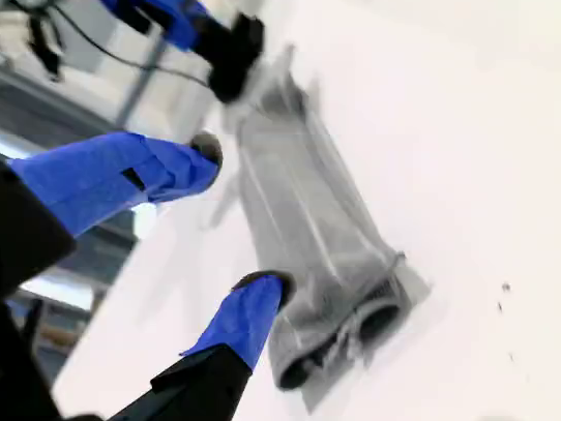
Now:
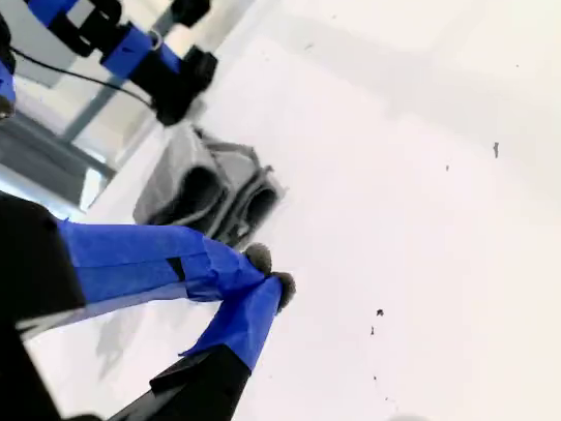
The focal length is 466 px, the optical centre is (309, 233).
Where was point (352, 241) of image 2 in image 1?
[458, 211]
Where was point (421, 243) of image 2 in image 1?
[545, 208]
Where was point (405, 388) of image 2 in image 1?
[548, 364]
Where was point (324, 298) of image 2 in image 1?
[435, 272]
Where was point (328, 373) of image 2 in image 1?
[454, 351]
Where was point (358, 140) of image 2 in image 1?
[447, 99]
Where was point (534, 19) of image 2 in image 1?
out of view
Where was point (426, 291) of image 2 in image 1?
[559, 260]
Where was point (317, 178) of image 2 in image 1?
[404, 145]
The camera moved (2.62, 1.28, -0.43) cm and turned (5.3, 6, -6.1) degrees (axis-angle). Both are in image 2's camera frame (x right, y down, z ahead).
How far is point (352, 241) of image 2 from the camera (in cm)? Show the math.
In image 1: (458, 211)
Lens distortion: small
With the camera's turn undone = (458, 211) rotated by (-5.3, -6, 6.1) degrees = (405, 267)
Disparity in x = 405 - 352 = 53 px
Pixels from centre = 405 - 309 = 96 px
Depth = (focal length * move right - pixels from centre * move ahead) / disparity = (466 * 2.62 - 96 * (-0.43)) / 53 = (1220.92 - (-41.28)) / 53 = 1262.2 / 53 = 23.8 cm
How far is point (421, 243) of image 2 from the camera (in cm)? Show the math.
In image 1: (545, 208)
Lens distortion: small
With the camera's turn undone = (545, 208) rotated by (-5.3, -6, 6.1) degrees = (486, 273)
Disparity in x = 486 - 421 = 65 px
Pixels from centre = 486 - 309 = 177 px
Depth = (focal length * move right - pixels from centre * move ahead) / disparity = (466 * 2.62 - 177 * (-0.43)) / 65 = (1220.92 - (-76.11)) / 65 = 1297.03 / 65 = 20.0 cm
